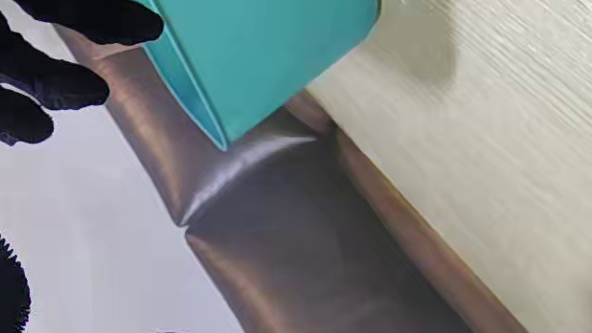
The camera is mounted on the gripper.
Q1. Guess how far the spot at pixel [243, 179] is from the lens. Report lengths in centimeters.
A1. Approximately 65.2 centimeters

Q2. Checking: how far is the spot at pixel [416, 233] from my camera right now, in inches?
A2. Approximately 23.5 inches

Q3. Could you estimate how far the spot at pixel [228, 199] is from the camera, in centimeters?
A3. Approximately 64.0 centimeters

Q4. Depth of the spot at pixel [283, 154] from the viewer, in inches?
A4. Approximately 26.1 inches

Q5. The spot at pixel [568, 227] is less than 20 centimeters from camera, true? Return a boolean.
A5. False

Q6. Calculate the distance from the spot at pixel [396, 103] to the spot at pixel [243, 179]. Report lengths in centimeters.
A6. Approximately 22.3 centimeters

